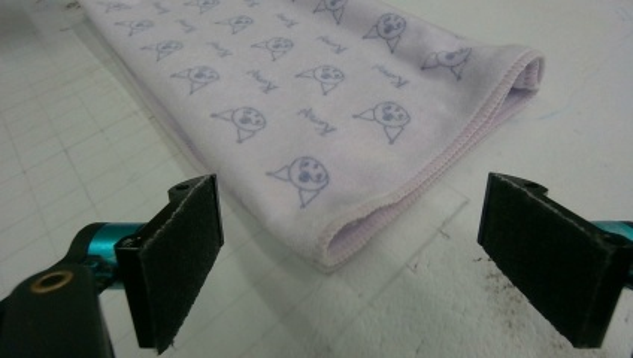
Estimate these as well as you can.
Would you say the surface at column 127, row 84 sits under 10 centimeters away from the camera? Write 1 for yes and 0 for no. 0
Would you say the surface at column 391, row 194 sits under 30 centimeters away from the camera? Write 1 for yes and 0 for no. 1
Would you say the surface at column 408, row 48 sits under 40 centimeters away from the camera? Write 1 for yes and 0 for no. 1
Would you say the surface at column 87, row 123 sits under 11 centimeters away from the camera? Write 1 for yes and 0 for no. 0
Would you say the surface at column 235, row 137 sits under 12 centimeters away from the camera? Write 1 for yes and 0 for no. 0
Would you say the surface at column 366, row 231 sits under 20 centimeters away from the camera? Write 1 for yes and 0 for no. 1
